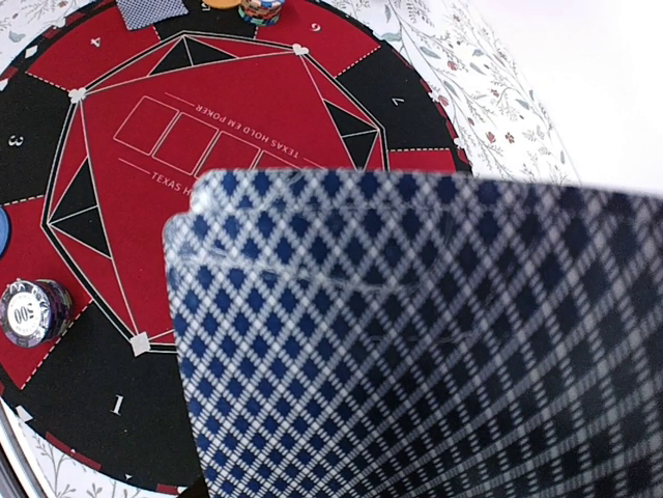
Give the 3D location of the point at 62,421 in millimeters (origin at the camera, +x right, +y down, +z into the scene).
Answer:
(-180, 116, 167)

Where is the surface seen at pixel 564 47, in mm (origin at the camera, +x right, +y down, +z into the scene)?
(340, -294, 385)

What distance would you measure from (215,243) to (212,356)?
0.050ft

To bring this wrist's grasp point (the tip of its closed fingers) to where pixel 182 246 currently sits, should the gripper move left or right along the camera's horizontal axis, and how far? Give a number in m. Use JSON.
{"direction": "left", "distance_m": 0.020}

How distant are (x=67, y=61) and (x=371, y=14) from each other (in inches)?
13.18

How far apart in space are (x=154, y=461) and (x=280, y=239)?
233 mm

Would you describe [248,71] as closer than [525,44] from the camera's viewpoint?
Yes

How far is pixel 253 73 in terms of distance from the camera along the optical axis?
28.0 centimetres

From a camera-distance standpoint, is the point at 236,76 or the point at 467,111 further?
the point at 467,111

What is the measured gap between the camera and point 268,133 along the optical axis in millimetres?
271

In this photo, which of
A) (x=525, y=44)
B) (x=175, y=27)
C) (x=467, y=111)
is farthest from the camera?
(x=525, y=44)

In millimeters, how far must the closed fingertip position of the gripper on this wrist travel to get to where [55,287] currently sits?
201

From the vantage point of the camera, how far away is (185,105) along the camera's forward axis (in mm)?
251

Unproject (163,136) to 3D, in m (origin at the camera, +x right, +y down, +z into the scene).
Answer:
(-0.129, -0.084, 0.239)

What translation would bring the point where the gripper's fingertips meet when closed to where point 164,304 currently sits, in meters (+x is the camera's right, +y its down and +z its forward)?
(-0.113, -0.014, 0.120)

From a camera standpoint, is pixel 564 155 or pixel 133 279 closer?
pixel 133 279

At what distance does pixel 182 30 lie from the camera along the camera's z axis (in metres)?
0.265

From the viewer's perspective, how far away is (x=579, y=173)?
44.7 centimetres

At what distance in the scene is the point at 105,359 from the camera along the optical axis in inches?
7.48

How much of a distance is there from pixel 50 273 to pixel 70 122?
118 millimetres

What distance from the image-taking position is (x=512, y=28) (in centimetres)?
44.0

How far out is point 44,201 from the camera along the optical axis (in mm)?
194

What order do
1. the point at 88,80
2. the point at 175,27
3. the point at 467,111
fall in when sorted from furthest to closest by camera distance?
the point at 467,111 → the point at 175,27 → the point at 88,80

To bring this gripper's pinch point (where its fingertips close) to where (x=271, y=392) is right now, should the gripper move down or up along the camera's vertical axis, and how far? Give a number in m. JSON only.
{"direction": "up", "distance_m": 0.033}

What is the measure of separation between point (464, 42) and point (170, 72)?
39.1 centimetres

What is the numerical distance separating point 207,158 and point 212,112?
0.042 meters

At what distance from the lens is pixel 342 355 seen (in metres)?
0.043
